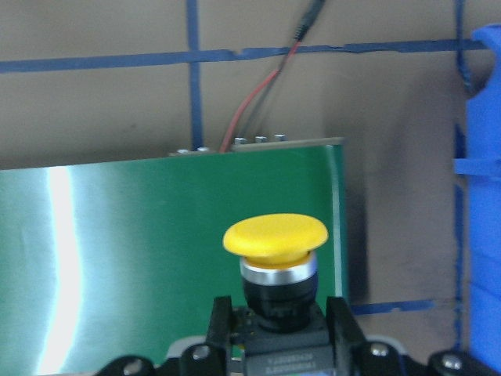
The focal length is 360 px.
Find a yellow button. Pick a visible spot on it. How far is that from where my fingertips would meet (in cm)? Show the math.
Where the fingertips would meet: pixel (278, 319), depth ≈ 16.0 cm
Yellow button: pixel (272, 240), depth ≈ 14.4 cm
Ahead = object depth - fingertip depth = 14.4 - 16.0 = -1.6 cm
Right of the fingertips ≈ -0.4 cm
Down from the fingertips ≈ -3.7 cm
Straight-line distance = √(ahead² + right² + down²) = √((-1.6)² + (-0.4)² + (-3.7)²) = 4.1 cm
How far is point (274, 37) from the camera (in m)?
0.32
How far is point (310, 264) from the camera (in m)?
0.14
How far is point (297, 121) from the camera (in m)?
0.33
